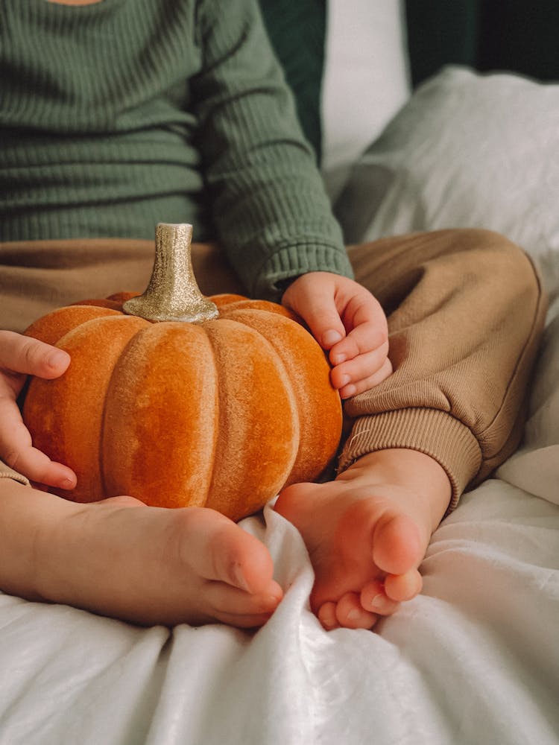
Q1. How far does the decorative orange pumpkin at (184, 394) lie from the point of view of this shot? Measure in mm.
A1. 538 millimetres

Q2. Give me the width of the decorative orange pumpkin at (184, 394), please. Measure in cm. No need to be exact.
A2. 16 centimetres

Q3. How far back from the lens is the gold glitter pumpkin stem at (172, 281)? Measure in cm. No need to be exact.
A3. 60 centimetres

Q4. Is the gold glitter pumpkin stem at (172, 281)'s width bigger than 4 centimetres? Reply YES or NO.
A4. YES

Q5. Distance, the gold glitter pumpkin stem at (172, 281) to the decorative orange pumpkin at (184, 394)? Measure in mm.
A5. 89 millimetres

